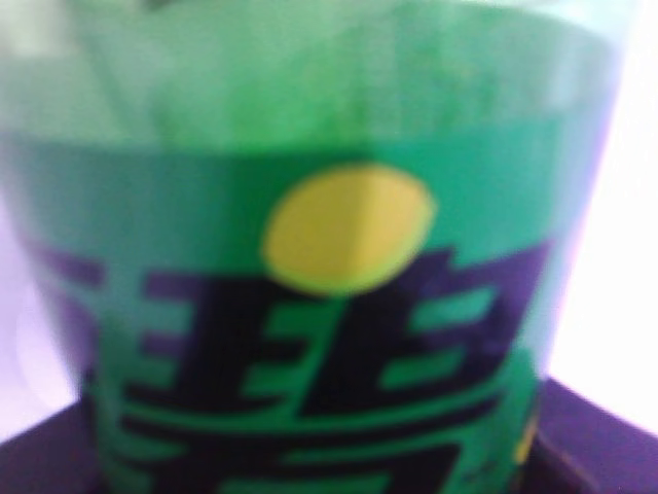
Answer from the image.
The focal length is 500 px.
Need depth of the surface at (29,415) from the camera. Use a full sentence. The surface at (29,415) appears at a camera distance of 6.7 inches.
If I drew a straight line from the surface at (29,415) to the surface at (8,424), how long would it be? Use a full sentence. The straight-line distance between the surface at (29,415) and the surface at (8,424) is 0.4 inches.
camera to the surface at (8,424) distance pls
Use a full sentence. From the lens, the surface at (8,424) is about 6.8 inches away.
